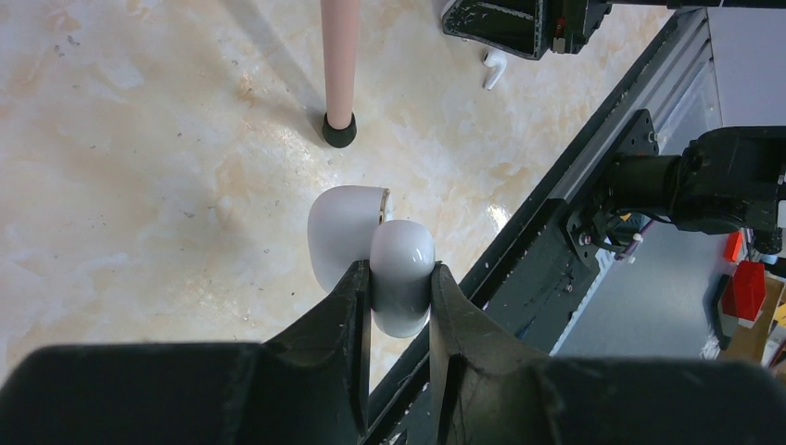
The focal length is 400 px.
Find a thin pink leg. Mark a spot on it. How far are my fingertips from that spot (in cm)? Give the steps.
Where the fingertips would meet: at (399, 274), depth ≈ 14.9 cm
Thin pink leg: at (342, 120), depth ≈ 21.5 cm
Forward = object depth - fingertip depth = 21.5 - 14.9 = 6.6 cm
Right of the fingertips ≈ -3.1 cm
Down from the fingertips ≈ -7.4 cm
Total distance = sqrt(forward^2 + right^2 + down^2) = sqrt(6.6^2 + (-3.1)^2 + (-7.4)^2) = 10.4 cm
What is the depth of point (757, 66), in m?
0.547
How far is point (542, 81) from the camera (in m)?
0.362
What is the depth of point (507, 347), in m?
0.078
